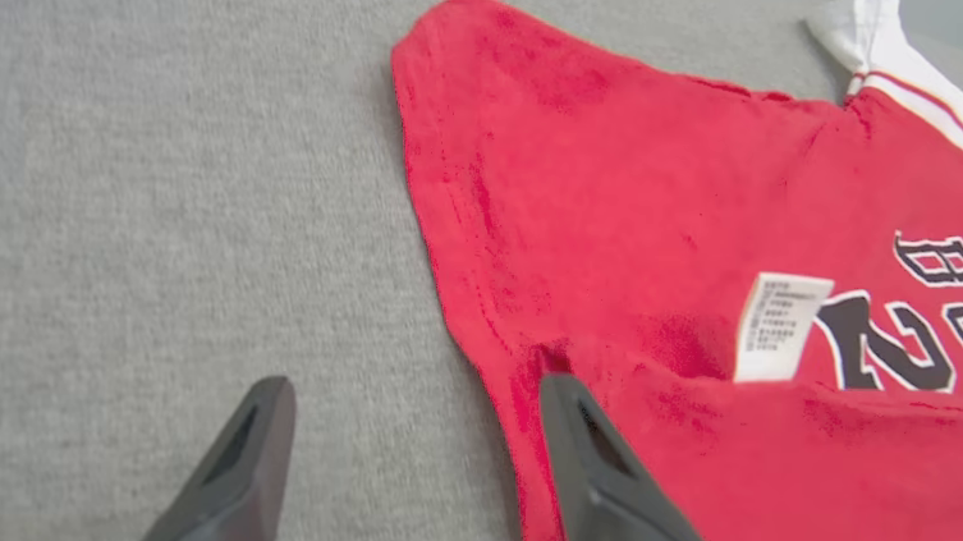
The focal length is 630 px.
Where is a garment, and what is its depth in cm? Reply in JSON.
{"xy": [902, 481], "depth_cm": 20.5}
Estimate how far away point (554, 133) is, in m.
0.22
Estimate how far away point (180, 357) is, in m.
0.14
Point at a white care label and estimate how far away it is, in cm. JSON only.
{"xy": [788, 296], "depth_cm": 17.4}
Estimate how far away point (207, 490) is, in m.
0.08
